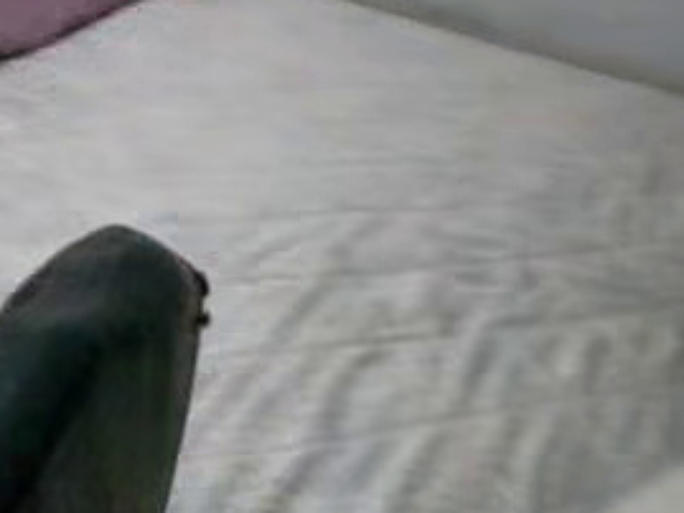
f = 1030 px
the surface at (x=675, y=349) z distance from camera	82.1 cm
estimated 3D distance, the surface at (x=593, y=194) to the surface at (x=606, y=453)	39.6 cm
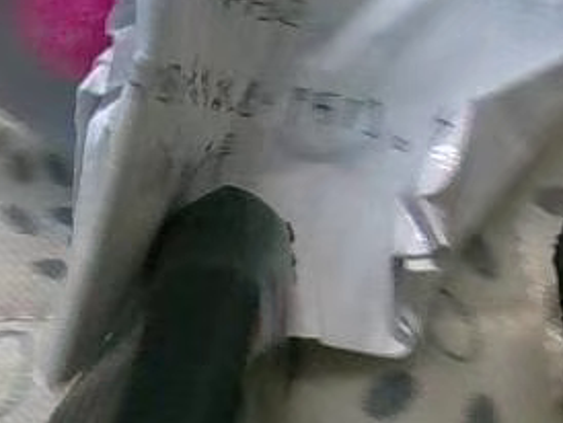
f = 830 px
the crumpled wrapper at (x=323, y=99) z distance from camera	11.8 cm
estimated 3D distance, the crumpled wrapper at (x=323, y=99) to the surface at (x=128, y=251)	3.9 cm
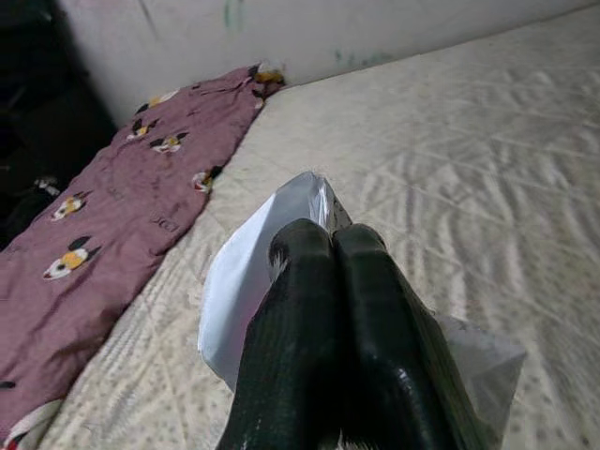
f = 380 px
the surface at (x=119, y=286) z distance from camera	68.3 cm
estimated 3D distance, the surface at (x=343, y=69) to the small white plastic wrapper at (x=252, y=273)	121.9 cm
